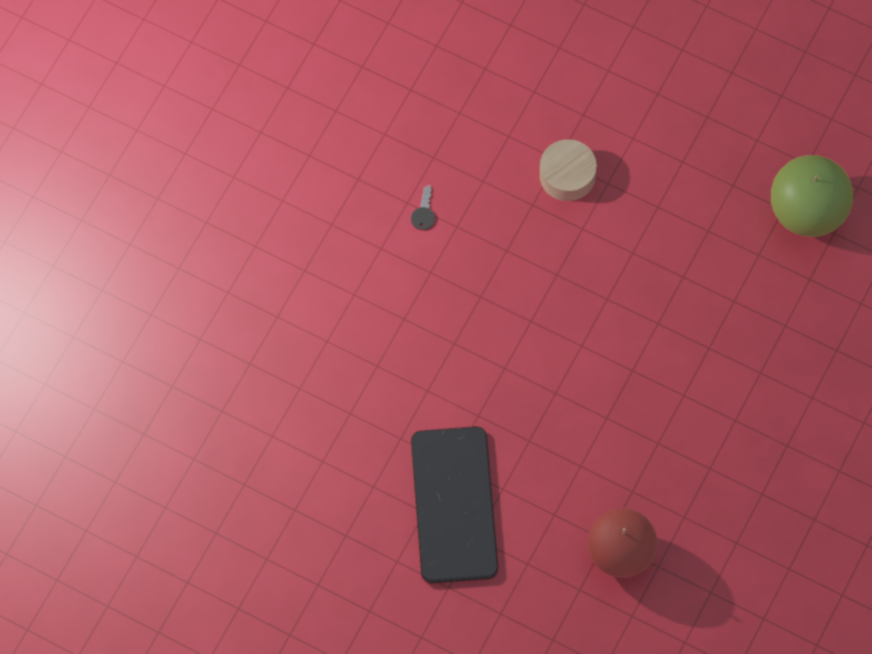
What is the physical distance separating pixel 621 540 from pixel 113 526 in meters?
0.468

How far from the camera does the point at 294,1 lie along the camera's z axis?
3269mm

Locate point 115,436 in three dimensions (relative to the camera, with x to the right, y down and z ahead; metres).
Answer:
(-0.297, 0.102, 3.105)

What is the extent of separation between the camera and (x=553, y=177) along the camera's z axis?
317.0 centimetres

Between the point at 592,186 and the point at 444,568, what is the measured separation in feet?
1.338

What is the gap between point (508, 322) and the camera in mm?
3142

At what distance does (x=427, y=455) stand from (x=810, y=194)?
43.1cm

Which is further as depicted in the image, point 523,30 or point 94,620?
point 523,30

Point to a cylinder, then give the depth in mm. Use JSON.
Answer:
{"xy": [568, 170], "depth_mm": 3173}

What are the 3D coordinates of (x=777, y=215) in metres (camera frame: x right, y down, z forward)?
(0.320, -0.105, 3.144)

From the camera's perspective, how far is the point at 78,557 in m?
3.062

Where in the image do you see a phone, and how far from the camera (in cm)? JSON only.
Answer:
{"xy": [454, 504], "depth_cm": 306.8}

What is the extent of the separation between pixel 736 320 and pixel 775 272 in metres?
0.061

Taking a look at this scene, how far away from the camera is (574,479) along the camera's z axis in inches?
121.43

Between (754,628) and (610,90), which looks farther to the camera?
(610,90)

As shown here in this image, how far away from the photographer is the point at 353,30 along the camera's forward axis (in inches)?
128.20

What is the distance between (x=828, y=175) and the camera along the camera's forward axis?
311.8 cm

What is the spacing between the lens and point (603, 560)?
3.010 m
